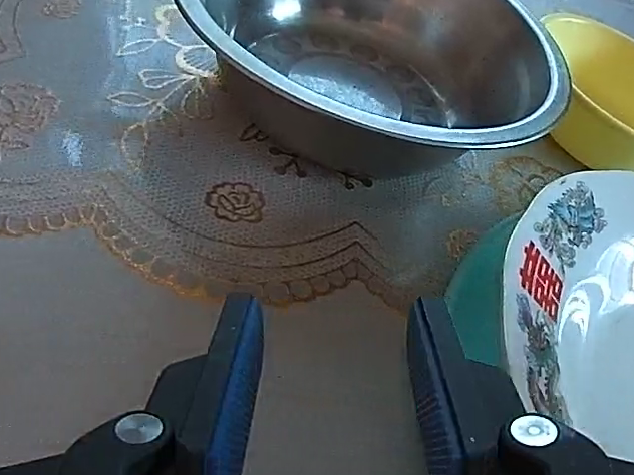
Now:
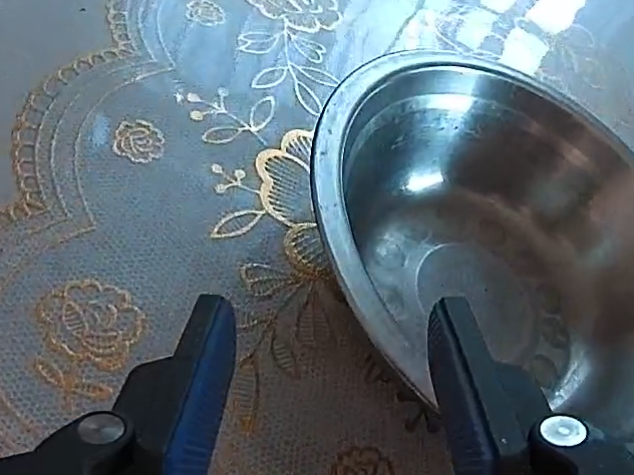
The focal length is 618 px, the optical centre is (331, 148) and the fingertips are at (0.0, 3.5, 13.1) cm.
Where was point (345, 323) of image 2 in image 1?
[226, 104]
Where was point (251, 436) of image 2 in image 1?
[138, 173]
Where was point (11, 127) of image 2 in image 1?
out of view
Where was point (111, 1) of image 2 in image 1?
out of view
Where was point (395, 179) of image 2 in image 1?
[265, 8]
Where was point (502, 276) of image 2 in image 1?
[376, 82]
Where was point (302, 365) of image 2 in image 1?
[184, 129]
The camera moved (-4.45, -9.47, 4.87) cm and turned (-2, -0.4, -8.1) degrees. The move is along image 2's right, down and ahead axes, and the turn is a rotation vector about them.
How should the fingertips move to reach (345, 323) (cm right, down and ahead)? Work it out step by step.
Match in image 1: (226, 104)
Lens distortion: small
With the camera's turn undone = (226, 104) rotated by (2, 0.4, 8.1) degrees = (239, 68)
Disparity in y = 68 - 323 = -255 px
Pixels from centre = 68 - 148 = -80 px
Depth = (focal length · move down - pixels from centre · move ahead) / disparity = (618 · (-9.47) - (-80) · 4.87) / (-255) = (-5852.46 - (-389.6)) / (-255) = -5462.86 / (-255) = 21.4 cm
Right of the camera = (x - centre x) · depth / focal length = (345 - 331) · 21.4 / 618 = 0.5 cm
Down from the camera = (y - centre y) · depth / focal length = (323 - 148) · 21.4 / 618 = 6.1 cm
From the fingertips = (right, down, depth) - fingertips = (0.5, 6.1, 21.4) - (0.0, 3.5, 13.1) = (0.5, 2.6, 8.3) cm
Between the fingers? no
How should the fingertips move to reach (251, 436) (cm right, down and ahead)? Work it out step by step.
Match in image 1: (138, 173)
Lens distortion: too large to triangulate
Depth ≈ 16.9 cm
Right of the camera ≈ -2.4 cm
Down from the camera ≈ 8.6 cm
From the fingertips = (right, down, depth) - fingertips = (-2.4, 8.6, 16.9) - (0.0, 3.5, 13.1) = (-2.4, 5.1, 3.8) cm
Between the fingers? no
